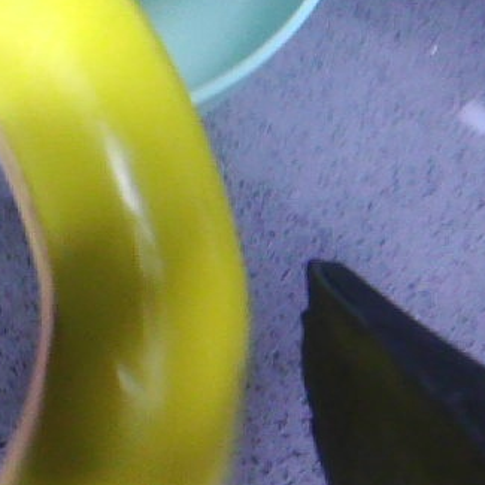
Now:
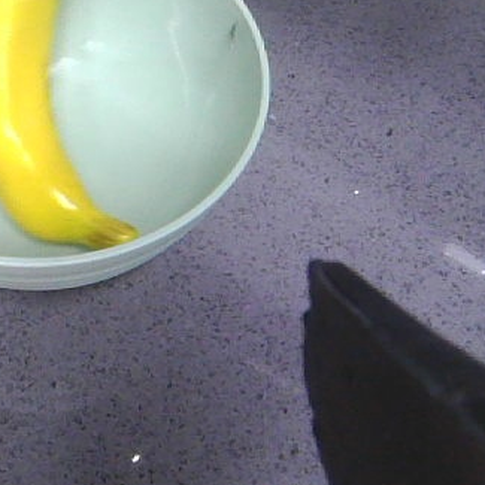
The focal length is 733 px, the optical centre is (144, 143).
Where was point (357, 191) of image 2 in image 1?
[435, 49]
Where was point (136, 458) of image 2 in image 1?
hidden
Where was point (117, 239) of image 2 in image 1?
hidden
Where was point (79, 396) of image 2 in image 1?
hidden
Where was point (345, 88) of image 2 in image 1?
out of view
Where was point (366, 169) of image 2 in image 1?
[446, 21]
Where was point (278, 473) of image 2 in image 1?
hidden
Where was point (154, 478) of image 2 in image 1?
hidden
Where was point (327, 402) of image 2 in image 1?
on the gripper
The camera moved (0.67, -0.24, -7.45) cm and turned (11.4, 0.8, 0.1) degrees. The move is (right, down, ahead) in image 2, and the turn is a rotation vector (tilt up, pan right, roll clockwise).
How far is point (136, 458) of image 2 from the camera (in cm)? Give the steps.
In image 1: hidden, so can't triangulate
Estimated depth ≈ 31.6 cm
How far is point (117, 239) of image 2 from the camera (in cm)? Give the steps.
In image 1: hidden, so can't triangulate
Estimated depth ≈ 31.8 cm
